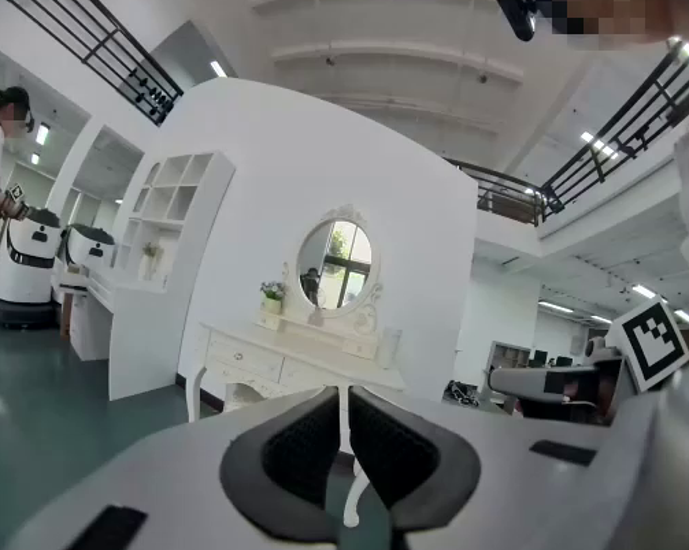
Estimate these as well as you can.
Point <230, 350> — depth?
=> It's roughly 31.8 in from the lens.
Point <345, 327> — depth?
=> It's roughly 45.2 in from the lens.
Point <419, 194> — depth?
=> It's roughly 49.2 in from the lens.
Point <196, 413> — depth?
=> It's roughly 32.1 in from the lens.
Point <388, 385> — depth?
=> It's roughly 27.2 in from the lens.
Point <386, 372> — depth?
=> It's roughly 32.9 in from the lens.
